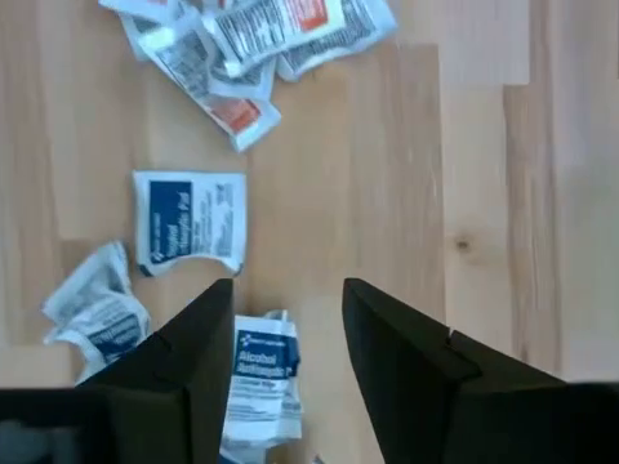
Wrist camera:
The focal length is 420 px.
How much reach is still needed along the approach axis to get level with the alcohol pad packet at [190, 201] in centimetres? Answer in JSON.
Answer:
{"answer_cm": 8.2}
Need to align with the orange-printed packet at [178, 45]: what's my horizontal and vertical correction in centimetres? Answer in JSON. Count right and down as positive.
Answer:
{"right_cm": -4.4, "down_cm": -6.6}
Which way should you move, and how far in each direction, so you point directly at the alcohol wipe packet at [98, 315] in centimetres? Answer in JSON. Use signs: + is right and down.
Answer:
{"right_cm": -8.1, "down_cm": 4.5}
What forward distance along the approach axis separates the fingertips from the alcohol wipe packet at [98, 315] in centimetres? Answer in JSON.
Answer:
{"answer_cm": 6.3}
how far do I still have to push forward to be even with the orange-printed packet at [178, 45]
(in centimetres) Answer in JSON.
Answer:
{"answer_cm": 9.4}
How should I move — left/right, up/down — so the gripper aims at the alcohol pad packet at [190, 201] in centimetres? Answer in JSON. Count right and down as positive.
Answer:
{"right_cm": -4.1, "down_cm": -0.1}
